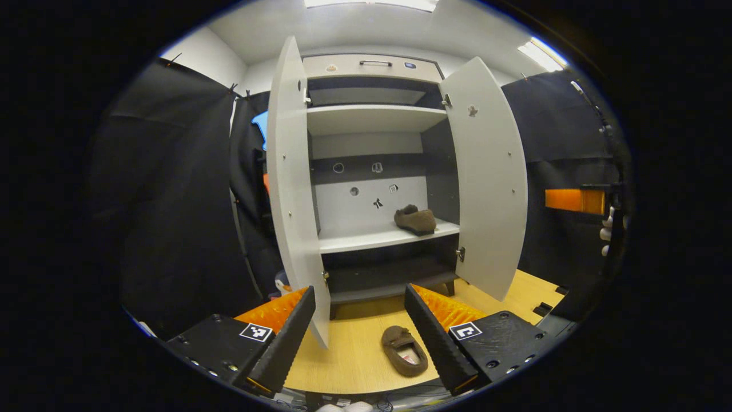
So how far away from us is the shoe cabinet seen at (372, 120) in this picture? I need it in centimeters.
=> About 59.3 centimeters
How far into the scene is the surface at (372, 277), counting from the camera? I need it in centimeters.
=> About 65.0 centimeters
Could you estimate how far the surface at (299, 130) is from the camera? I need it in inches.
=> About 14.5 inches
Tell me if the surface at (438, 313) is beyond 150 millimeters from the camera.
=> Nope
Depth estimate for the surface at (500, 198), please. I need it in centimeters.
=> About 37.1 centimeters
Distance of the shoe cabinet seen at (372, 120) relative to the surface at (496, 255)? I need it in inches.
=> About 25.2 inches
